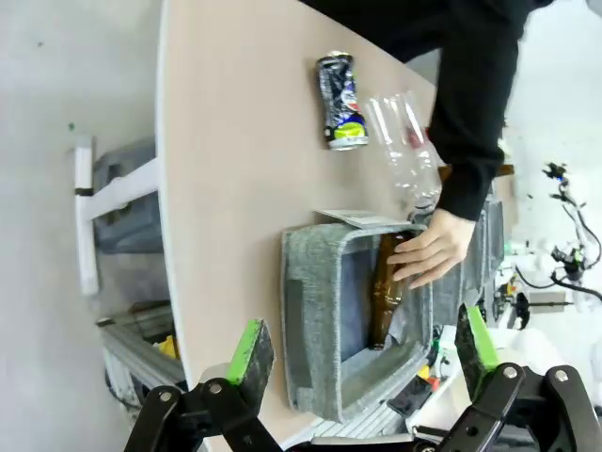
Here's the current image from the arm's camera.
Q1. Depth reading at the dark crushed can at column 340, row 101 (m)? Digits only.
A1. 0.43

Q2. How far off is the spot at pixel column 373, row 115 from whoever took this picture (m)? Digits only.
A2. 0.57

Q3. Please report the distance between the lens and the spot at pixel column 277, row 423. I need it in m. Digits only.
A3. 0.38

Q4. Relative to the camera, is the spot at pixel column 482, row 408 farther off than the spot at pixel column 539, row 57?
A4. No.

